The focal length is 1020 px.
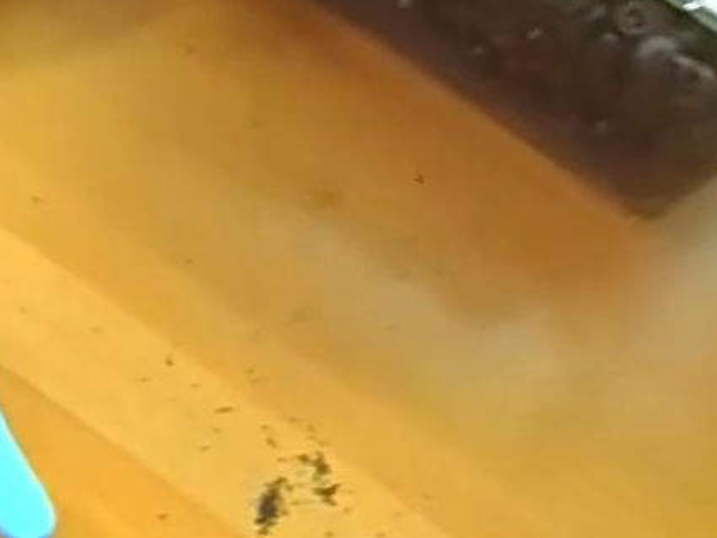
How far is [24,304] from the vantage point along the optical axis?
39.7 centimetres

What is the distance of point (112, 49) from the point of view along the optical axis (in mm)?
441

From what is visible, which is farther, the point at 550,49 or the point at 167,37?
the point at 167,37

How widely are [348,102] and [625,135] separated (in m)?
0.11

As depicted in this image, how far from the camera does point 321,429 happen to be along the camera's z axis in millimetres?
403

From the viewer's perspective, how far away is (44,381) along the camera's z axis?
39.0 cm

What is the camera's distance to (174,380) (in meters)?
0.40

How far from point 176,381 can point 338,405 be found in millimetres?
65

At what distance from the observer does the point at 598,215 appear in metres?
0.46

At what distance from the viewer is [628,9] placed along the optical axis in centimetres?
37.0

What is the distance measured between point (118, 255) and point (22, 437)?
0.08 metres

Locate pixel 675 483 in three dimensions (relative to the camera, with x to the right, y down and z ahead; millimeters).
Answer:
(120, 84, 419)

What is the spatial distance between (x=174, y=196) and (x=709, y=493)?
241 mm

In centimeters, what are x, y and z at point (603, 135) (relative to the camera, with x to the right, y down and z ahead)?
(9.0, -5.0, 41.6)

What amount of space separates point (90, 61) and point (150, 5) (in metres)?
0.04

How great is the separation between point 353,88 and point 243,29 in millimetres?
56

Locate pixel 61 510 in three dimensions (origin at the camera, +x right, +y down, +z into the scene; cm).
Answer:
(-11.5, 9.3, 37.3)

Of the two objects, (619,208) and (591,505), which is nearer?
(591,505)

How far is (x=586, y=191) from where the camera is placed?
0.46 meters

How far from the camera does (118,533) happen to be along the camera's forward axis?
375mm
